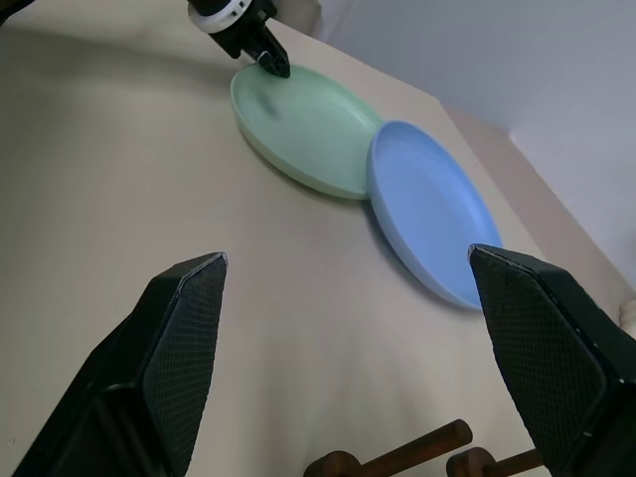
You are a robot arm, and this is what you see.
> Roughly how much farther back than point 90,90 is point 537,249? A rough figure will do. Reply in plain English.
Relative to point 90,90, point 537,249 is further back by 22 centimeters.
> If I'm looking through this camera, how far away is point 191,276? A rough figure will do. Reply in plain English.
The distance from the camera to point 191,276 is 8 centimeters.
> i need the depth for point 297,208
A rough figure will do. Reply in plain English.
The photo places point 297,208 at a depth of 31 centimeters.
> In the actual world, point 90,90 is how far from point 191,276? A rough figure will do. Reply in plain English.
Point 90,90 and point 191,276 sit about 28 centimeters from each other.
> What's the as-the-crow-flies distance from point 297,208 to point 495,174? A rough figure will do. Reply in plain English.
As the crow flies, point 297,208 to point 495,174 is 44 centimeters.
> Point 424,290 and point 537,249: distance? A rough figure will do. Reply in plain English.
From point 424,290 to point 537,249 it is 27 centimeters.
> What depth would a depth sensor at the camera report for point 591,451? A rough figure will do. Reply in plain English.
Point 591,451 sits 6 centimeters from the camera.
